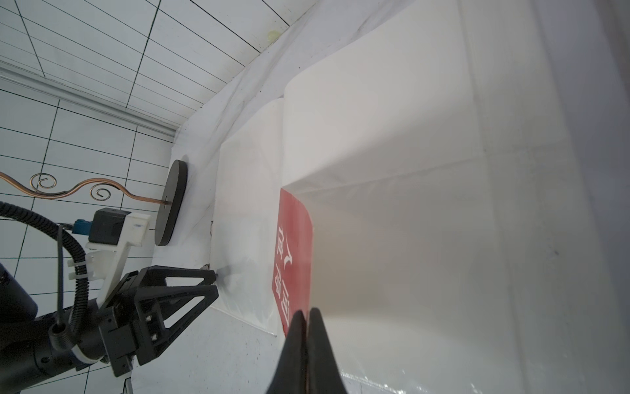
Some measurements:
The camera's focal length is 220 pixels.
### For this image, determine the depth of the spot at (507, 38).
I'd say 0.122 m.

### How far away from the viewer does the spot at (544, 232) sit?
I'd estimate 0.100 m.

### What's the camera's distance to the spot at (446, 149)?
Its depth is about 0.134 m.

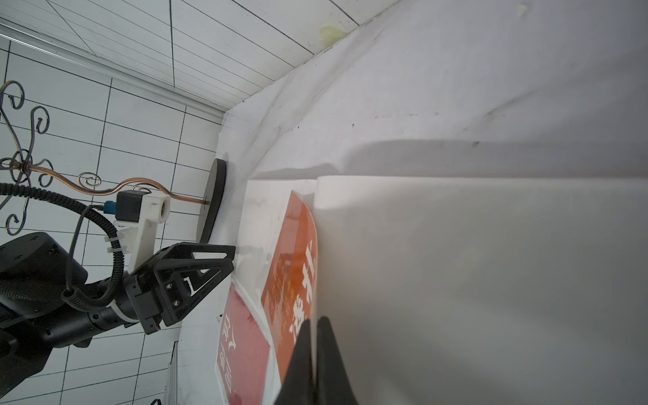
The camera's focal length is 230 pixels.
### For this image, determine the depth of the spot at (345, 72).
I'd say 0.181 m.

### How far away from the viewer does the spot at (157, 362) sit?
I'd estimate 0.742 m.

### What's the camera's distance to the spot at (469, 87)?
Its depth is about 0.097 m.

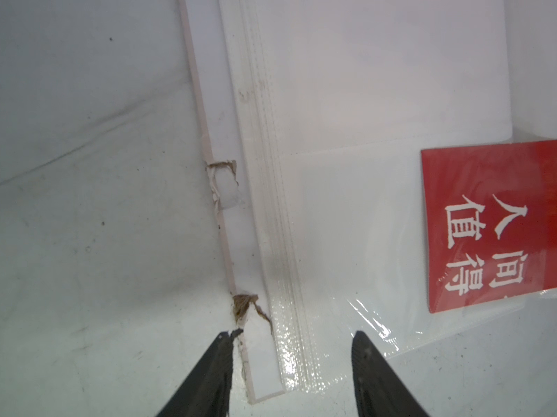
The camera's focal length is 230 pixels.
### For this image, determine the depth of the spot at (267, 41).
I'd say 0.115 m.

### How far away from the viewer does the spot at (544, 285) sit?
I'd estimate 0.161 m.

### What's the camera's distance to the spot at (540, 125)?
Its depth is about 0.155 m.

